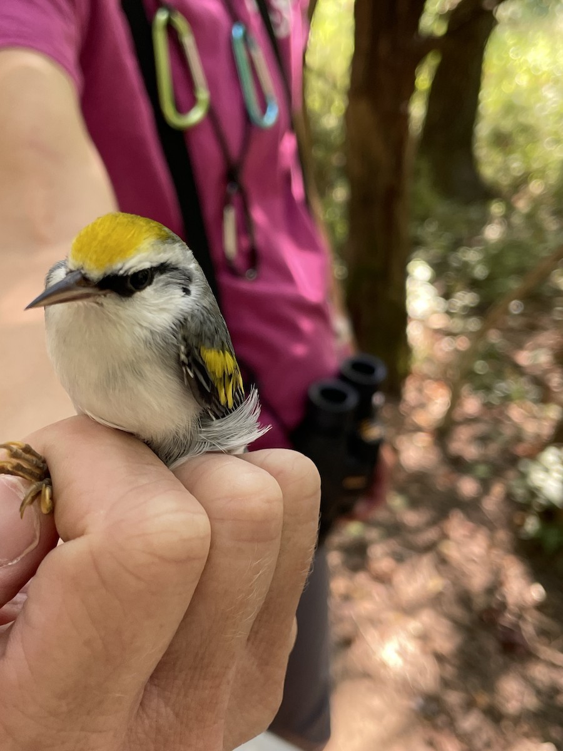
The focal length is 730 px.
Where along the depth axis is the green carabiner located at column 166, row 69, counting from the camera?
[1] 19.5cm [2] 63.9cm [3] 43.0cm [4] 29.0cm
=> 3
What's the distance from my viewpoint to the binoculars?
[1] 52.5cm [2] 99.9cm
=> 1
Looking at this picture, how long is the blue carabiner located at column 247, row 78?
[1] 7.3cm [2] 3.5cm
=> 1
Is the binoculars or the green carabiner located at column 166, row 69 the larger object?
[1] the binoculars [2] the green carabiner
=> 1
